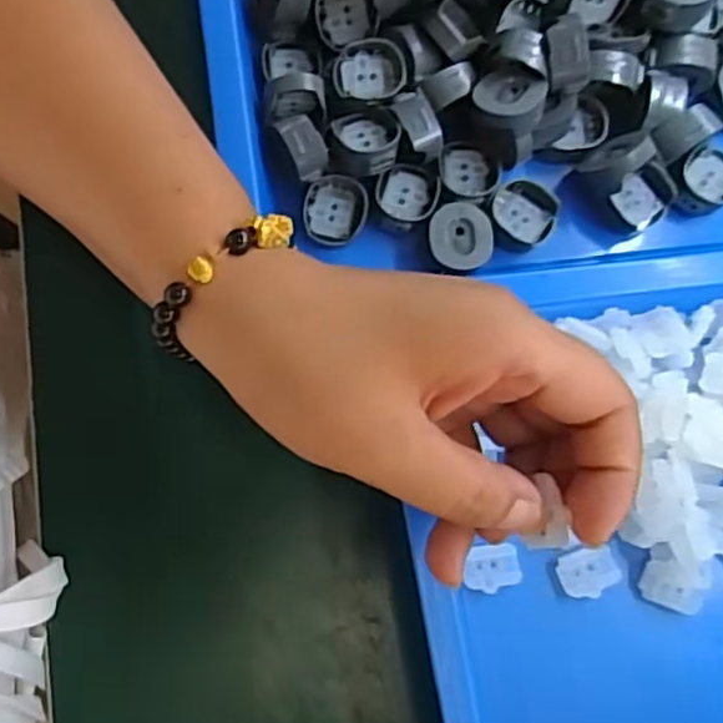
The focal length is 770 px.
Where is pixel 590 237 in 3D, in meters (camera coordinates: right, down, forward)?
(0.093, -0.054, 0.363)

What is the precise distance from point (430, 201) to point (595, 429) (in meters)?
0.134

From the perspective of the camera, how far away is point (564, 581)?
1.035 ft

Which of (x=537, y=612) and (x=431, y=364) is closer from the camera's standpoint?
(x=431, y=364)

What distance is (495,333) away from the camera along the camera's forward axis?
0.712 feet

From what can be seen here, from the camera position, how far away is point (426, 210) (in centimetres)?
33.0

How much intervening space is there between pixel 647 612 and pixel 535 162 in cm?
18.4

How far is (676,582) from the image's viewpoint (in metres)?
0.319

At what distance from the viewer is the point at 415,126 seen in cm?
31.8

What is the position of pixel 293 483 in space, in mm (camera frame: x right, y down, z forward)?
(-35, 56, 360)

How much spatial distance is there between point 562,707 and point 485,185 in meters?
0.206

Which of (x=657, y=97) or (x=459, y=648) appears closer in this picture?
(x=459, y=648)

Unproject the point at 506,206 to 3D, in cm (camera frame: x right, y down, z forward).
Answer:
(5.5, -6.5, 33.8)

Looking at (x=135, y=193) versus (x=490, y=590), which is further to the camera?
(x=490, y=590)

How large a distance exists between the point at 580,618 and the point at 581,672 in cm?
2.0

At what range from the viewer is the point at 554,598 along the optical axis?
314 mm

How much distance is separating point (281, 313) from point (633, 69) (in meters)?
0.211

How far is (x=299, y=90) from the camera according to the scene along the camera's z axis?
310mm

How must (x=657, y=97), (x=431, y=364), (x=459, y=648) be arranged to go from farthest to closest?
(x=657, y=97) → (x=459, y=648) → (x=431, y=364)

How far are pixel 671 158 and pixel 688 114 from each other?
17 mm

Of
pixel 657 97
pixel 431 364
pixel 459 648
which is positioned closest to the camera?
pixel 431 364

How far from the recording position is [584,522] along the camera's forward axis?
0.775ft

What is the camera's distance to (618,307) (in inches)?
12.72
